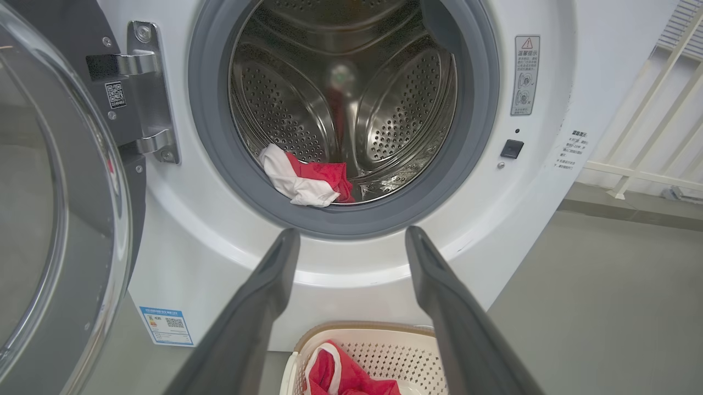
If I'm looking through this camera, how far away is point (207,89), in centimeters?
I'd estimate 27.6 centimeters.

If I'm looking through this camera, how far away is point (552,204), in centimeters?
I'd estimate 35.8 centimeters.

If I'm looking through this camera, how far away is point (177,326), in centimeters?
I'd estimate 46.7 centimeters.

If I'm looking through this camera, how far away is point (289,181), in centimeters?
I'd estimate 40.9 centimeters.

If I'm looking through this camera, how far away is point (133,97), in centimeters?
I'd estimate 24.2 centimeters.

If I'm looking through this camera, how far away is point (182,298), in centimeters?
I'd estimate 42.5 centimeters.

